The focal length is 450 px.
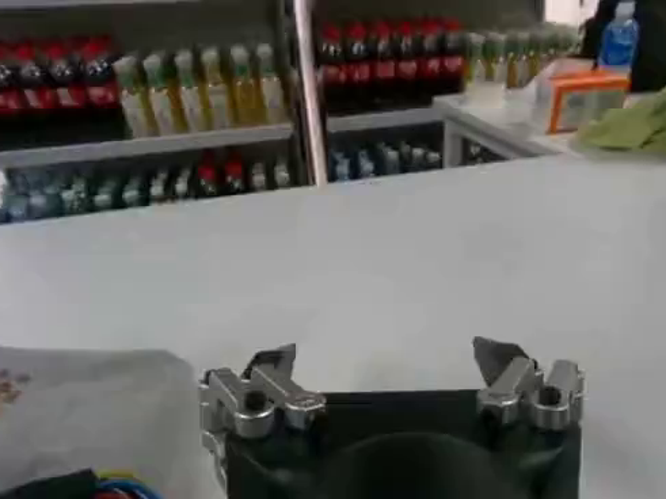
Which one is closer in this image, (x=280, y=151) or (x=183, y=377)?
(x=183, y=377)

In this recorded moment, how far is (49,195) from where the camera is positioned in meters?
1.316

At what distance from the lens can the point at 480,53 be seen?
4.324ft

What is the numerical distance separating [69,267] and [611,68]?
98.4cm

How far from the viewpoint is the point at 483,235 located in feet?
1.444

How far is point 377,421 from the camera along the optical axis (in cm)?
13.5

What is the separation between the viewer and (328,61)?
127.9cm

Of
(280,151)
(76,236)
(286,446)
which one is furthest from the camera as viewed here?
(280,151)

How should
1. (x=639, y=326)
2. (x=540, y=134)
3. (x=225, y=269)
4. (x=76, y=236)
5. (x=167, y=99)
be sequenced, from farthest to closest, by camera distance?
(x=167, y=99), (x=540, y=134), (x=76, y=236), (x=225, y=269), (x=639, y=326)

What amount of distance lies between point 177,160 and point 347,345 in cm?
135.9

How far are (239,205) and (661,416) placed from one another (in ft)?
1.548

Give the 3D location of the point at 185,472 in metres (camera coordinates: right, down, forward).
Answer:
(-0.076, 0.115, 0.236)

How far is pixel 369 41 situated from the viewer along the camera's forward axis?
128.3 centimetres

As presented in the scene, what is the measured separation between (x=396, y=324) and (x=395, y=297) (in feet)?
0.116

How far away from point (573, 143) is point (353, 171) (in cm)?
79.9

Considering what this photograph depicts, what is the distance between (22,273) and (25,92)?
972 millimetres

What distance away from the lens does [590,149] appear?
0.676 meters

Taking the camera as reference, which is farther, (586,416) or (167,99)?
(167,99)

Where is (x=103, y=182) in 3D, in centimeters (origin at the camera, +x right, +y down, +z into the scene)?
(-69.0, -20.3, 143.0)

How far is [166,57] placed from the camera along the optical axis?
4.207 ft

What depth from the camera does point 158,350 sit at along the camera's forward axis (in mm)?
328

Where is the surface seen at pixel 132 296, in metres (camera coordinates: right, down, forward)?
(-0.170, 0.040, 0.399)

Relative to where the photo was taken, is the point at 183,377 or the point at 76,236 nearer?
the point at 183,377
